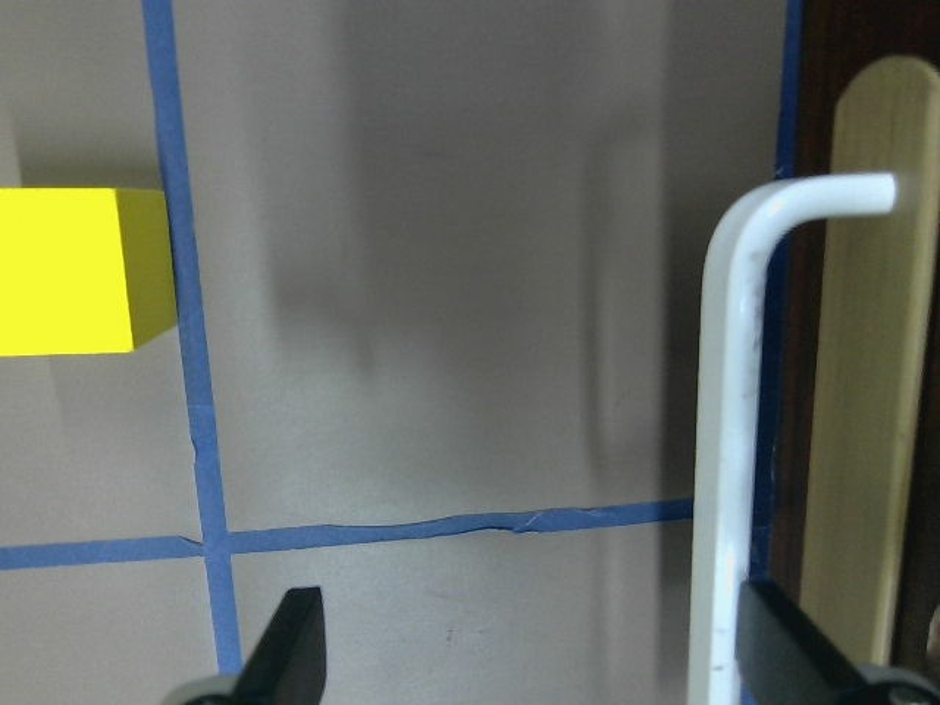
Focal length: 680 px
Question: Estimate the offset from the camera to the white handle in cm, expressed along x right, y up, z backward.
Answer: (5.1, 2.4, -12.4)

